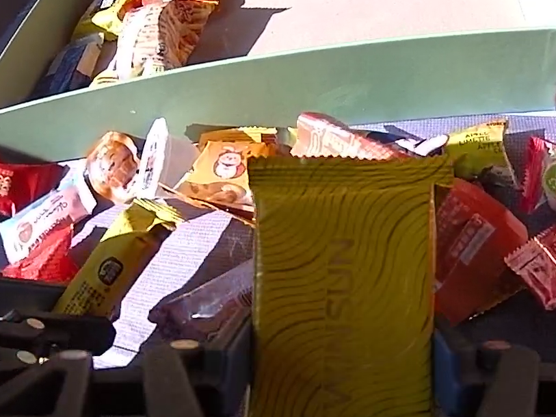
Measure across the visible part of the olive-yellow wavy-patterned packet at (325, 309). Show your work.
Real span ≈ 4.5 cm
Opposite edges: (253, 307), (432, 313)
Span in the image = √((432 - 253)² + (313 - 307)²) = 179 px
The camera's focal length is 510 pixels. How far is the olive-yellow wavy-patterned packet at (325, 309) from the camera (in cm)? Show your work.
Depth = focal length × real span / span in the image = 510 × 4.5 / 179 = 12.8 cm
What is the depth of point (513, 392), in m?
0.07
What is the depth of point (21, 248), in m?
0.27
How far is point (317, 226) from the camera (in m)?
0.13
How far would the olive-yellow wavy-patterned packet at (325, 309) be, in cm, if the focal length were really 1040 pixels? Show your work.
Depth = focal length × real span / span in the image = 1040 × 4.5 / 179 = 26.1 cm
